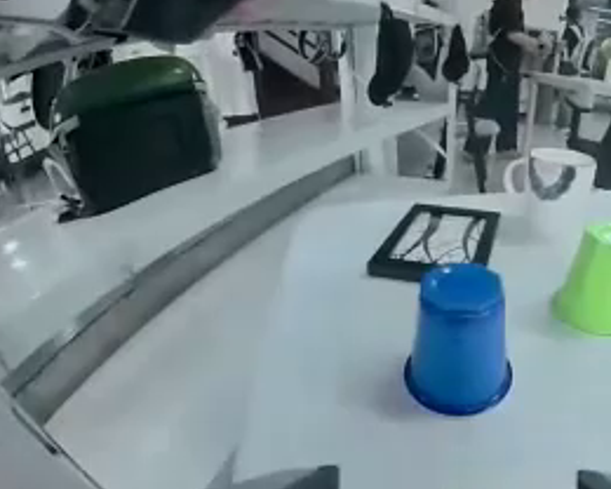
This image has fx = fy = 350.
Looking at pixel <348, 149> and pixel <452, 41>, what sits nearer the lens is pixel <348, 149>.
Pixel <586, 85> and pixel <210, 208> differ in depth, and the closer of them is pixel <210, 208>.
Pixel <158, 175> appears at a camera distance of 73.3 centimetres.
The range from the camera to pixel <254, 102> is 392.1 centimetres.
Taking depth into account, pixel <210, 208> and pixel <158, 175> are 16.6 centimetres apart.
